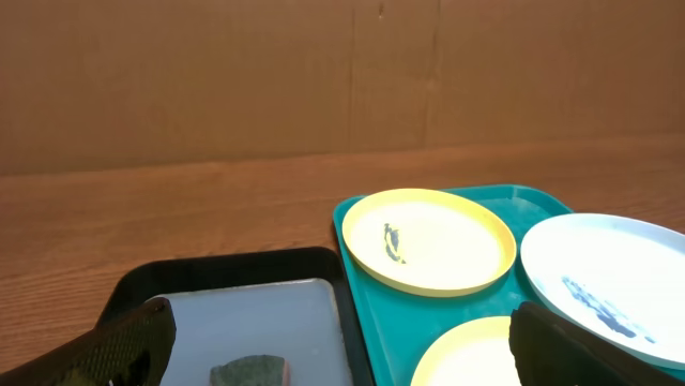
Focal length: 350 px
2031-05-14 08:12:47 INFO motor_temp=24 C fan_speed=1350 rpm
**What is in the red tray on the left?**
That tray is black, not red; it holds a small dark grey-green item.

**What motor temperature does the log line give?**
24 C

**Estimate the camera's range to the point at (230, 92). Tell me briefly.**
Roughly 55.0 cm.

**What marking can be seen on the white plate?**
It has a patch of blue marks near its lower edge.

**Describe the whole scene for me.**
Two trays sit on a brown wood-grain surface with a plain brown panel behind them. The teal tray on the right holds pale yellow and white plates, and the black one on the left has a grey-blue inside with a small dark item in it. Dark gripper fingers show at the lower left and lower right.

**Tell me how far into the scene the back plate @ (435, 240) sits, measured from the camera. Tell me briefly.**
I'd say 39.7 cm.

